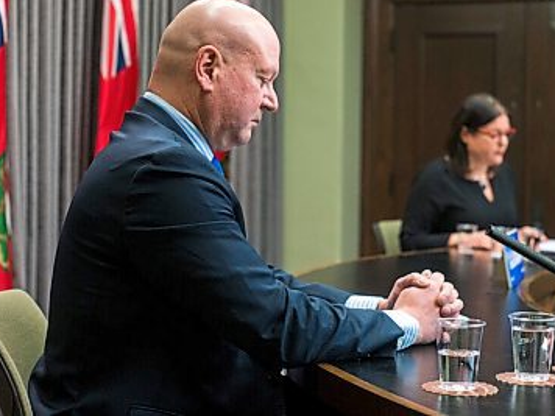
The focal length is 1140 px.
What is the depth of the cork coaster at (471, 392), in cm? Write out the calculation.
Opposite edges: (421, 387), (498, 389)
True size ~ 12.0 cm
Size in pixels = sqrt((498 - 421)**2 + (389 - 387)**2) = 77 px
Depth = focal length * true size / size in pixels = 1140 * 12.0 / 77 = 177.7 cm
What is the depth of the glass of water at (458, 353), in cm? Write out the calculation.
Opposite edges: (463, 316), (452, 390)
True size ~ 12.0 cm
Size in pixels = sqrt((463 - 452)**2 + (390 - 316)**2) = 75 px
Depth = focal length * true size / size in pixels = 1140 * 12.0 / 75 = 182.4 cm
